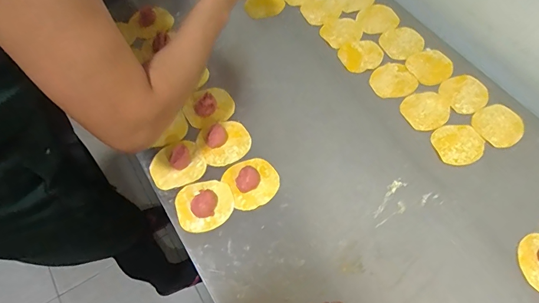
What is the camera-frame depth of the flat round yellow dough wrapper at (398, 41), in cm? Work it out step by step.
Edges: (378, 43), (424, 43)
Real size parallel to the image plane ≈ 9.0 cm
Size in the image = 424 − 378 = 46 px
Focal length ≈ 380 px
Distance = focal length × real size ÷ size in the image = 380 × 9.0 ÷ 46 = 74.3 cm
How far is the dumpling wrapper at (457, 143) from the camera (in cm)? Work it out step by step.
Edges: (430, 142), (485, 142)
Real size parallel to the image plane ≈ 9.0 cm
Size in the image = 485 − 430 = 55 px
Distance = focal length × real size ÷ size in the image = 380 × 9.0 ÷ 55 = 62.2 cm
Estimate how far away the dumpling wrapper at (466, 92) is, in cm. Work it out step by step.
Edges: (451, 77), (478, 110)
Real size parallel to the image plane ≈ 7.6 cm
Size in the image = √((478 − 451)² + (110 − 77)²) = 43 px
Distance = focal length × real size ÷ size in the image = 380 × 7.6 ÷ 43 = 67.2 cm
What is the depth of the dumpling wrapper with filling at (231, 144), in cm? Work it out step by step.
Edges: (200, 153), (248, 131)
Real size parallel to the image plane ≈ 8.5 cm
Size in the image = √((248 − 200)² + (153 − 131)²) = 53 px
Distance = focal length × real size ÷ size in the image = 380 × 8.5 ÷ 53 = 60.9 cm
